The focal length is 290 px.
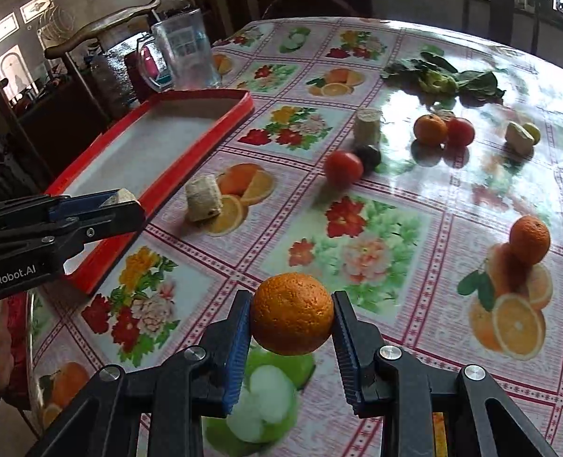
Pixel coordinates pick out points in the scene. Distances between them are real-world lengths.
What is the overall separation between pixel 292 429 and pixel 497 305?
15.1 cm

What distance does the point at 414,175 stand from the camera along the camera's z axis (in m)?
0.237

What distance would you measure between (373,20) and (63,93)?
1.185 meters

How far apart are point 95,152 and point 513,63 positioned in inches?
27.08

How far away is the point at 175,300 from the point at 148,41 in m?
0.394

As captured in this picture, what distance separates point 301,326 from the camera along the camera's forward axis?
9.9cm

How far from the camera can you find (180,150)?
1.084ft

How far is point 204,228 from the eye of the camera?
0.239 meters

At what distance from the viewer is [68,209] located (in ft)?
0.510

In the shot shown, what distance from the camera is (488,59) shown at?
0.325 meters

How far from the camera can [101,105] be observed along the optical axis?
27.06 inches

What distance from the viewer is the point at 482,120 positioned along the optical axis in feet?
0.889

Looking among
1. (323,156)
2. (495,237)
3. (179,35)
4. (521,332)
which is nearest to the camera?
(521,332)

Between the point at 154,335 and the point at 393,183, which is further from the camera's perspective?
the point at 393,183

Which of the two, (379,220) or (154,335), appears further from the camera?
(379,220)

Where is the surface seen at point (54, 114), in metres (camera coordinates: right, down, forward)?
(-0.966, -0.478, 0.877)

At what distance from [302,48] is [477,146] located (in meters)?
0.349

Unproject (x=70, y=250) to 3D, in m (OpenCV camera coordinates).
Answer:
(-0.105, 0.011, 0.116)

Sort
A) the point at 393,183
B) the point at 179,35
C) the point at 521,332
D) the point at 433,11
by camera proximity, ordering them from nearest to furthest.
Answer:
the point at 521,332 → the point at 393,183 → the point at 179,35 → the point at 433,11

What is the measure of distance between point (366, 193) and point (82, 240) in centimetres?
20.9

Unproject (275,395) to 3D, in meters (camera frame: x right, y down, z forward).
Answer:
(-0.004, 0.096, 0.147)

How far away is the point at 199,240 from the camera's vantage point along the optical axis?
23.2 cm
